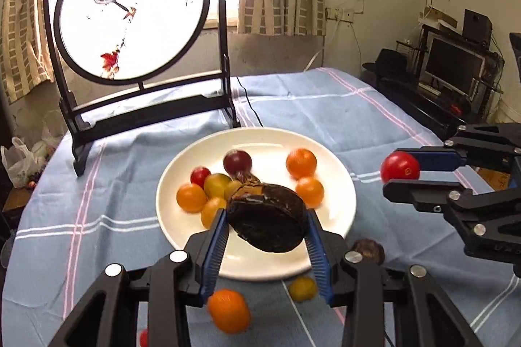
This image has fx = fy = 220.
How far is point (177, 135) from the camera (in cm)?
42.7
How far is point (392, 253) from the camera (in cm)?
21.9
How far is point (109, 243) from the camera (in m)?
0.222
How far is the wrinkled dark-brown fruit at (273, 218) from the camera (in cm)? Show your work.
Physical size ≈ 3.8 cm
Opposite edges: (227, 202), (305, 230)
Apparent size = √((305 - 227)² + (230 - 202)²) = 83 px
Depth = focal length · physical size / apparent size = 220 · 3.8 / 83 = 10.1 cm
